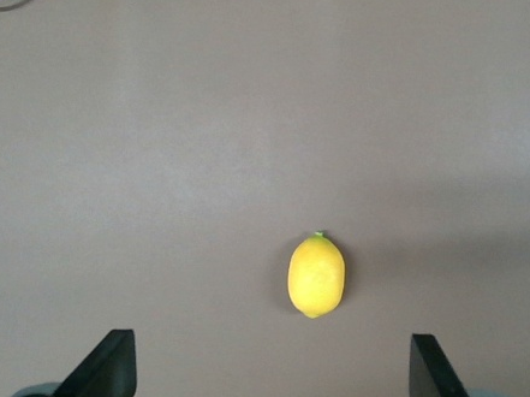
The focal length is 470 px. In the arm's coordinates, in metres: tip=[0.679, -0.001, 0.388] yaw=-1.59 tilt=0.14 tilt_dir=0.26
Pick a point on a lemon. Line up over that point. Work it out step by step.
Lemon: at (316, 266)
Going straight down, the gripper lands at: (306, 251)
Gap right in the picture ~ 0.011 m
Gap up in the picture ~ -0.014 m
Picture right, in the arm's axes = (cos(yaw), sin(yaw)) = (cos(-1.59), sin(-1.59)) = (-0.019, -1.000)
Picture up, in the arm's axes = (-sin(yaw), cos(yaw)) = (1.000, -0.019)
Move = gap right * picture right + gap up * picture up = 0.011 * (-0.019, -1.000) + (-0.014) * (1.000, -0.019) = (-0.014, -0.011) m
Target = tip + move = (0.679, -0.001) + (-0.014, -0.011) = (0.665, -0.012) m
Distance to move = sqrt((-0.014)**2 + (-0.011)**2) = 0.018 m
Lined up before moving (within 0.02 m)? 0.018 < 0.02, so yes
